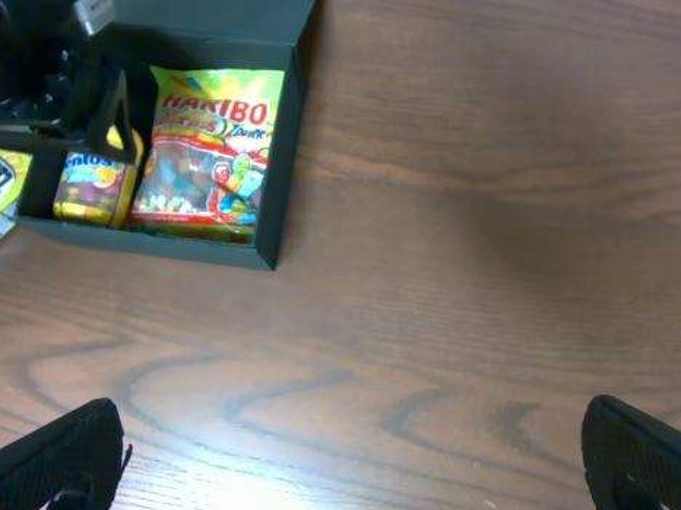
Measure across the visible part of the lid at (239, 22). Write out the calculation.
Actual size ≈ 16.2 cm
Edges: (119, 22), (306, 22)
Apparent size = 306 - 119 = 187 px
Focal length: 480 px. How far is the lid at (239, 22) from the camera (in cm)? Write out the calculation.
Depth = focal length · actual size / apparent size = 480 · 16.2 / 187 = 41.6 cm
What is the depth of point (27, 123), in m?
0.283
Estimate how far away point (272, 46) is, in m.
0.398
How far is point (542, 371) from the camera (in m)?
0.408
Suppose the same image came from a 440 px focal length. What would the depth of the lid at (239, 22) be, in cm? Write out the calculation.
Depth = focal length · actual size / apparent size = 440 · 16.2 / 187 = 38.1 cm
